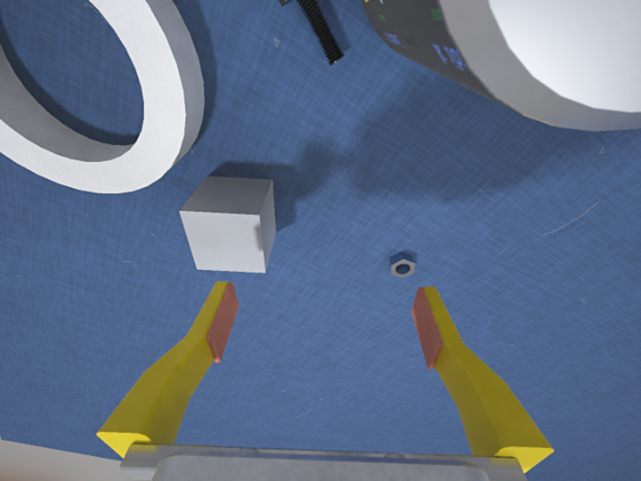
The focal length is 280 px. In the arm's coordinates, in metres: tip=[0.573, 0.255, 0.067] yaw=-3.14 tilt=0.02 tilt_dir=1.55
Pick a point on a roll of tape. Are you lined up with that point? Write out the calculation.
Roll of tape: pixel (165, 108)
Where the gripper would land: (326, 212)
Offset right in the picture ≈ -0.072 m
Offset up in the picture ≈ 0.067 m
Picture right, in the arm's axes = (cos(yaw), sin(yaw)) = (cos(-3.14), sin(-3.14)) = (-1.000, -0.002)
Picture up, in the arm's axes = (-sin(yaw), cos(yaw)) = (0.002, -1.000)
Move = offset right * picture right + offset up * picture up = -0.072 * (-1.000, -0.002) + 0.067 * (0.002, -1.000) = (0.072, -0.067) m
Target = tip + move = (0.573, 0.255) + (0.072, -0.067) = (0.645, 0.188) m
Length of the move = sqrt(0.072^2 + (-0.067)^2) = 0.098 m
Lined up (within 0.02 m)? 0.098 >= 0.02, so no
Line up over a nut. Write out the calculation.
Nut: pixel (403, 268)
Where the gripper would land: (326, 212)
Offset right in the picture ≈ 0.058 m
Offset up in the picture ≈ -0.044 m
Picture right, in the arm's axes = (cos(yaw), sin(yaw)) = (cos(-3.14), sin(-3.14)) = (-1.000, -0.002)
Picture up, in the arm's axes = (-sin(yaw), cos(yaw)) = (0.002, -1.000)
Move = offset right * picture right + offset up * picture up = 0.058 * (-1.000, -0.002) + (-0.044) * (0.002, -1.000) = (-0.058, 0.044) m
Target = tip + move = (0.573, 0.255) + (-0.058, 0.044) = (0.515, 0.299) m
Length of the move = sqrt((-0.058)^2 + 0.044^2) = 0.073 m
Lined up already (within 0.02 m)? 0.073 >= 0.02, so no
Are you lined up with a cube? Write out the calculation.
Cube: pixel (231, 224)
Where the gripper would land: (326, 212)
Offset right in the picture ≈ -0.048 m
Offset up in the picture ≈ 0.017 m (as if seen from straight overhead; perspective puts the point's pixel below the landing spot)
Picture right, in the arm's axes = (cos(yaw), sin(yaw)) = (cos(-3.14), sin(-3.14)) = (-1.000, -0.002)
Picture up, in the arm's axes = (-sin(yaw), cos(yaw)) = (0.002, -1.000)
Move = offset right * picture right + offset up * picture up = -0.048 * (-1.000, -0.002) + 0.017 * (0.002, -1.000) = (0.048, -0.017) m
Target = tip + move = (0.573, 0.255) + (0.048, -0.017) = (0.621, 0.238) m
Length of the move = sqrt(0.048^2 + (-0.017)^2) = 0.051 m
Lined up (within 0.02 m)? 0.051 >= 0.02, so no
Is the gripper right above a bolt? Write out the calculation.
Bolt: pixel (320, 28)
Where the gripper would land: (326, 212)
Offset right in the picture ≈ -0.005 m
Offset up in the picture ≈ 0.096 m
Picture right, in the arm's axes = (cos(yaw), sin(yaw)) = (cos(-3.14), sin(-3.14)) = (-1.000, -0.002)
Picture up, in the arm's axes = (-sin(yaw), cos(yaw)) = (0.002, -1.000)
Move = offset right * picture right + offset up * picture up = -0.005 * (-1.000, -0.002) + 0.096 * (0.002, -1.000) = (0.005, -0.096) m
Target = tip + move = (0.573, 0.255) + (0.005, -0.096) = (0.578, 0.159) m
Length of the move = sqrt(0.005^2 + (-0.096)^2) = 0.096 m
Lined up (within 0.02 m)? 0.096 >= 0.02, so no
